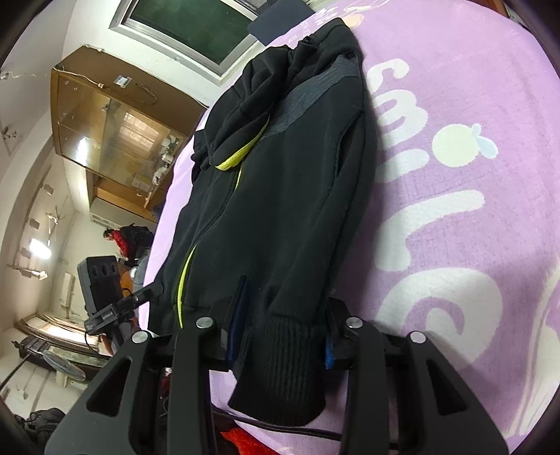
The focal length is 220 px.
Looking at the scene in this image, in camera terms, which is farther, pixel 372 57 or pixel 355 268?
pixel 372 57

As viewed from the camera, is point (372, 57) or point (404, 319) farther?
point (372, 57)

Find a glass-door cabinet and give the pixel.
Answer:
(116, 133)

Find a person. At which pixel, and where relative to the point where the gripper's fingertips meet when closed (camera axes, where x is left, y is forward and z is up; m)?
[126,238], offset (2.522, 2.841, -0.111)

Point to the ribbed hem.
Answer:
[284, 350]

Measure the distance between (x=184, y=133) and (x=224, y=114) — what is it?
1186mm

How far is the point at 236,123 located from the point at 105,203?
4.802 m

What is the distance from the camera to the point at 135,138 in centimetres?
137.0

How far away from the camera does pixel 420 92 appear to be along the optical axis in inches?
4.13

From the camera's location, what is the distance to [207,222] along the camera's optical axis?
10.11 inches

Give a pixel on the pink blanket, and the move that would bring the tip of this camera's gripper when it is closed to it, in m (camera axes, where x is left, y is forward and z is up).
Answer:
(455,196), offset (-0.086, -0.052, 0.053)

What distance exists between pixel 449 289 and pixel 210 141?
0.341 metres

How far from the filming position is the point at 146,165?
5.725ft

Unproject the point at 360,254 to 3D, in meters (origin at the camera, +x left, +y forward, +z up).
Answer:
(-0.045, 0.110, -0.013)

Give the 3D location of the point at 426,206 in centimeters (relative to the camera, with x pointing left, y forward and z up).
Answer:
(-7.5, 8.9, 1.2)

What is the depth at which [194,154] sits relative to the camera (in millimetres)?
377

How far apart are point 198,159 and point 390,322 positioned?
1.287 feet

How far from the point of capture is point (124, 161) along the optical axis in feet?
5.218

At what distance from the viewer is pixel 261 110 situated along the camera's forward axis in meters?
0.215

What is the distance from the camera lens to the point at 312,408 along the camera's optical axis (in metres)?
0.074

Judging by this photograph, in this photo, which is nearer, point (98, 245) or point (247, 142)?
point (247, 142)
